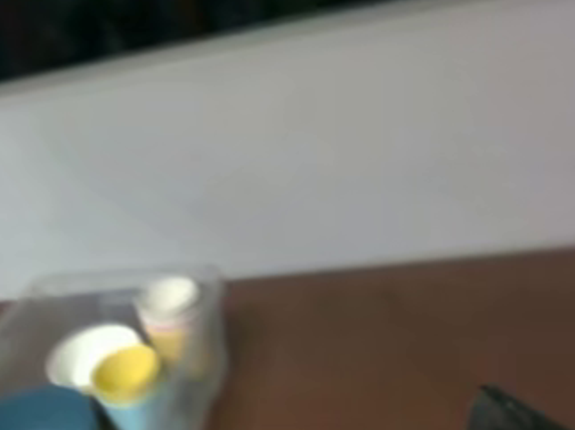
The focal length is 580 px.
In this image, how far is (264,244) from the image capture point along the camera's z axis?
0.92 meters

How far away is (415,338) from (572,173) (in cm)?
32.3

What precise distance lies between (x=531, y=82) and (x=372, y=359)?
413 mm

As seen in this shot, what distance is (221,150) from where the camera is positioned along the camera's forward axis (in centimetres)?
85.4

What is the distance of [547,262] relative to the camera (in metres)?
0.87

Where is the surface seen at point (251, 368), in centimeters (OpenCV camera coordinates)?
(-4.8, 19.9, 74.9)

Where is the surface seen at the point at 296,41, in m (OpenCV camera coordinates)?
(0.009, -0.233, 0.786)

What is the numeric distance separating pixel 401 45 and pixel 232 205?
0.33 metres

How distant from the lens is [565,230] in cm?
88.7

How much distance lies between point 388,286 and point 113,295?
396 millimetres

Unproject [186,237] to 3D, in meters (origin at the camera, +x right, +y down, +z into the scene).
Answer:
(-0.165, 0.036, 0.919)

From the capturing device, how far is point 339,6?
81.0 cm

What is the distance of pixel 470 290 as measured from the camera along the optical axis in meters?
0.83

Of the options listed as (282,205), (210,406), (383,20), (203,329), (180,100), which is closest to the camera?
(203,329)

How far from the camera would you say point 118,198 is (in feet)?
2.93

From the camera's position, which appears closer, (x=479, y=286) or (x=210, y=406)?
(x=210, y=406)

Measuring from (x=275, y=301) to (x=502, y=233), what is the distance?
1.131 feet

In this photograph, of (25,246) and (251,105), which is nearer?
(251,105)

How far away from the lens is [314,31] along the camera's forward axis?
782 mm

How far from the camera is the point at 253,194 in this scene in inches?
34.74

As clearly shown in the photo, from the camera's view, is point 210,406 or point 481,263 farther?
point 481,263

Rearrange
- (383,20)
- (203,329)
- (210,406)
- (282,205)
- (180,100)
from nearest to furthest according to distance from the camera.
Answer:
(203,329) → (210,406) → (383,20) → (180,100) → (282,205)

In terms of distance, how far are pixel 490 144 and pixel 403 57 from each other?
0.17 m
